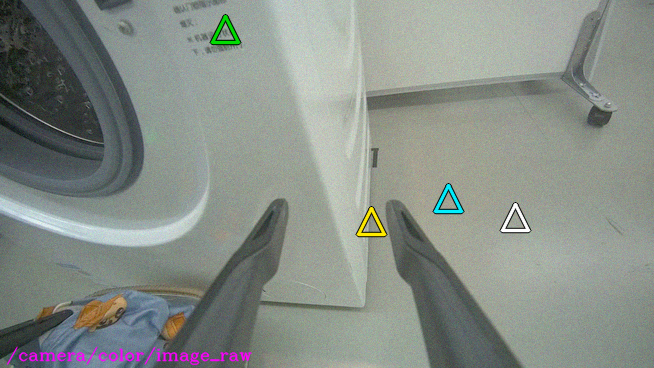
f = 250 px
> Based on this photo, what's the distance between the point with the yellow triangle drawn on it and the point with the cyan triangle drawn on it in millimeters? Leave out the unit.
176
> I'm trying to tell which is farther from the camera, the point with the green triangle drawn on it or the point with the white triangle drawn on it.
point with the white triangle drawn on it
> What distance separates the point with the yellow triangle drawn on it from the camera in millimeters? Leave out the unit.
541
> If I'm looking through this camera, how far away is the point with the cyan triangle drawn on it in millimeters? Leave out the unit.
545
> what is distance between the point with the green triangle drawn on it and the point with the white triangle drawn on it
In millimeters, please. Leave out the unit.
571
